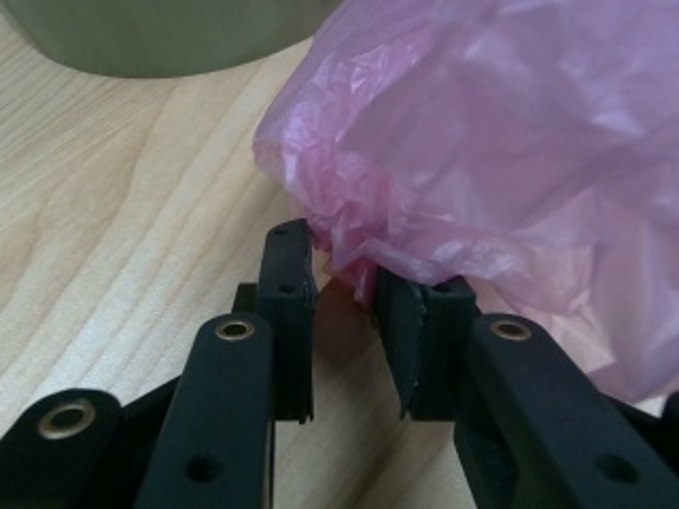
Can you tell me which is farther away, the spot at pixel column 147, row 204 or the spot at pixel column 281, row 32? the spot at pixel column 281, row 32
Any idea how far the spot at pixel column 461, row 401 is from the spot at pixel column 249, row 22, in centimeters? roughly 12.7 centimeters
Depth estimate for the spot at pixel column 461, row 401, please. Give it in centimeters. roughly 7.6 centimeters
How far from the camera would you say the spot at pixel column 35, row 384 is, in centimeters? roughly 10.5 centimeters
